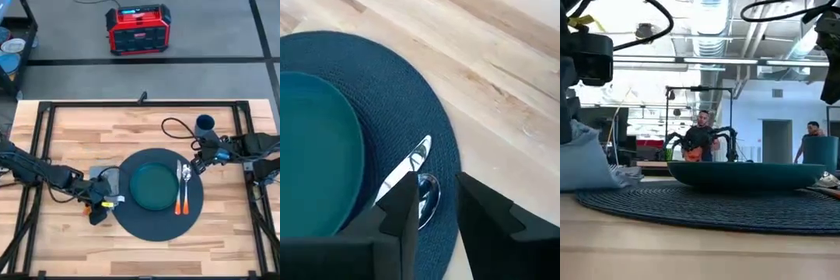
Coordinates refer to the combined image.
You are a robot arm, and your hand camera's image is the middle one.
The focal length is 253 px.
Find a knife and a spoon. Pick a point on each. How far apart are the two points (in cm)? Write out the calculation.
Knife: at (404, 165), depth ≈ 26.0 cm
Spoon: at (425, 190), depth ≈ 22.4 cm
Gap in the image plane ≈ 2.8 cm
Depth gap = 26.0 − 22.4 = 3.6 cm
Total distance = √(gap in the image plane² + depth gap²) = √(2.8² + 3.6²) = 4.6 cm
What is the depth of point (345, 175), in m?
0.267
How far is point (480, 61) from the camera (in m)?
0.276
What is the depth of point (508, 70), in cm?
26.7
